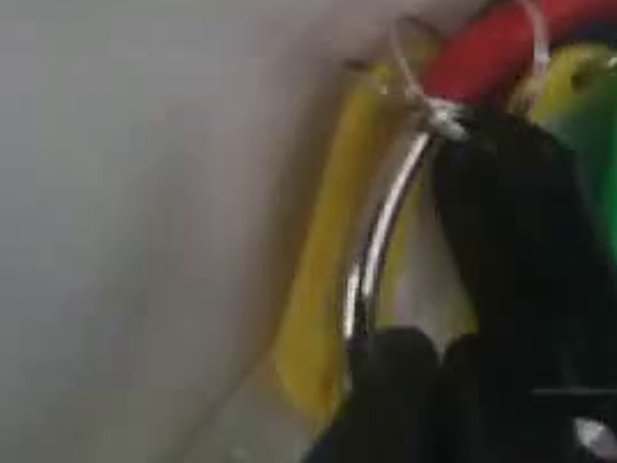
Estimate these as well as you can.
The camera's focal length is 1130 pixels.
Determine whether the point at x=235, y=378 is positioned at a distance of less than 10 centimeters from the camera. no
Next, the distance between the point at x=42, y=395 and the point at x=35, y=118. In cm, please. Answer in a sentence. The distance separating the point at x=42, y=395 and the point at x=35, y=118 is roughly 4.0 centimeters.
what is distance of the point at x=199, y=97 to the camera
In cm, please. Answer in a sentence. The point at x=199, y=97 has a depth from the camera of 17.9 centimeters.
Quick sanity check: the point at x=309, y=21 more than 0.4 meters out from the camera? no
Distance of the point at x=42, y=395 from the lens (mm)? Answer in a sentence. The point at x=42, y=395 sits 171 millimeters from the camera.
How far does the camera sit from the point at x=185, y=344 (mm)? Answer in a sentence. The point at x=185, y=344 lies at roughly 173 millimeters from the camera.
